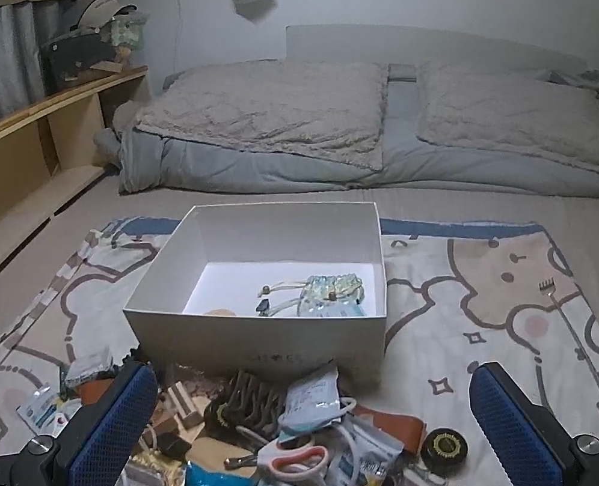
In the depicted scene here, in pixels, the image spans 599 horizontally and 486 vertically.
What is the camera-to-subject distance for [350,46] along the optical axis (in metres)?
1.136

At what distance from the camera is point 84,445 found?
0.066m

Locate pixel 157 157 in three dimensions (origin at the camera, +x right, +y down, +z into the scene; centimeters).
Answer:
(-38.2, -23.1, 93.0)

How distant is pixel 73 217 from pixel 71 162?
1.334 ft

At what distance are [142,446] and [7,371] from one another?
29.4cm

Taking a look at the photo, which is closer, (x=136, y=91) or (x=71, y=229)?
(x=71, y=229)

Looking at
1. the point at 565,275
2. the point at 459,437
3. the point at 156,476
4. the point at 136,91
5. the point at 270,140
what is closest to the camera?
the point at 156,476

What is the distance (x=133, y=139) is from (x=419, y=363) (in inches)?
35.20

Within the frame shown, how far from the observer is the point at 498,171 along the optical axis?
857 mm

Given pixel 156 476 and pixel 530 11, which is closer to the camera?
pixel 156 476

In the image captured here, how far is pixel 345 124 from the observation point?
0.926 m

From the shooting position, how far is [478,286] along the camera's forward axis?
0.553 m

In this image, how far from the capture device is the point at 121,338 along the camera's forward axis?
0.506 metres

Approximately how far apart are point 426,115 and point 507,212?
0.359 meters

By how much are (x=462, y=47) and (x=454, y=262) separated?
0.901 metres

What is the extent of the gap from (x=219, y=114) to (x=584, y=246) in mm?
950

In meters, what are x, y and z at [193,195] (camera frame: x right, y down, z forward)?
(-0.279, -0.126, 0.945)

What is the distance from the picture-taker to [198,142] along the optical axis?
936 mm

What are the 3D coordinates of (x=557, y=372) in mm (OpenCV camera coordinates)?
(339, 168, 380)

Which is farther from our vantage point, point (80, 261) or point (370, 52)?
point (370, 52)

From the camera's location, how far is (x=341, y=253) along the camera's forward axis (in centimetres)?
62.3

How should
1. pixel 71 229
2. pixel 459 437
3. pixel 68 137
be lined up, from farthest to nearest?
pixel 68 137 > pixel 71 229 > pixel 459 437

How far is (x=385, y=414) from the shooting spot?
36.6 cm
